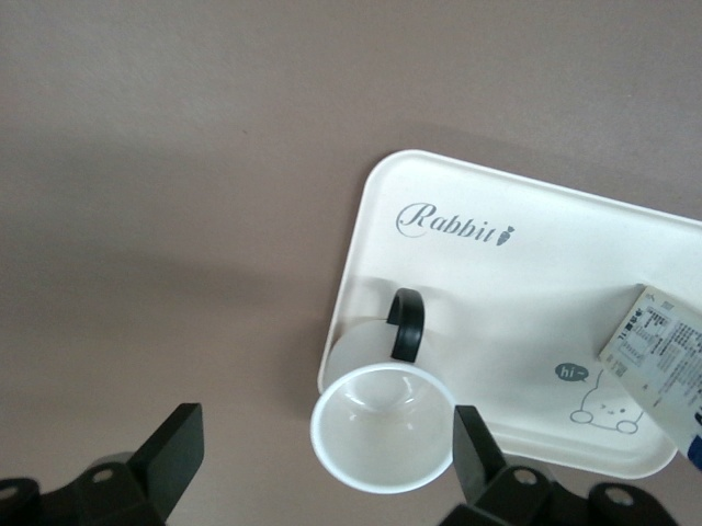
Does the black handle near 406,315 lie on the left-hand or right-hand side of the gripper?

Right

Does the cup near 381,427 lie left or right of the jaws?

Right

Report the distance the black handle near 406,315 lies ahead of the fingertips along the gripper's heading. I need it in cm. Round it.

10 cm

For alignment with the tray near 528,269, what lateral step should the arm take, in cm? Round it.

14 cm right

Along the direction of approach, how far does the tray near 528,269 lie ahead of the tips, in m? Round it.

0.17 m

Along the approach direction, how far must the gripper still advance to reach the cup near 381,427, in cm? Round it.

17 cm

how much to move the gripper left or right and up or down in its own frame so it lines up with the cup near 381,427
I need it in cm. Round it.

3 cm right, 8 cm down

